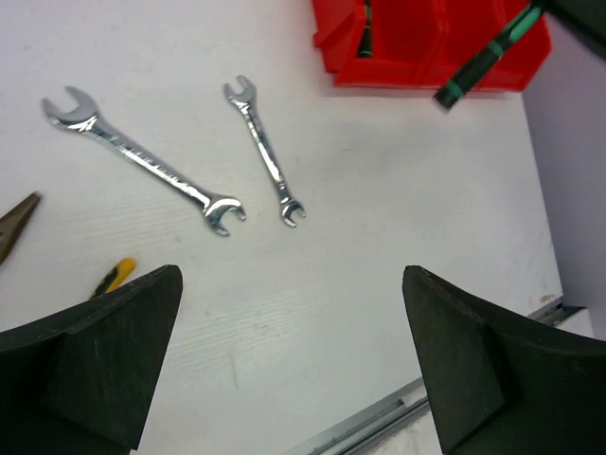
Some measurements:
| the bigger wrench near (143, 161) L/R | left |
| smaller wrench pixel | (268, 155) |
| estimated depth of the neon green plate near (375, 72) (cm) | not in the image |
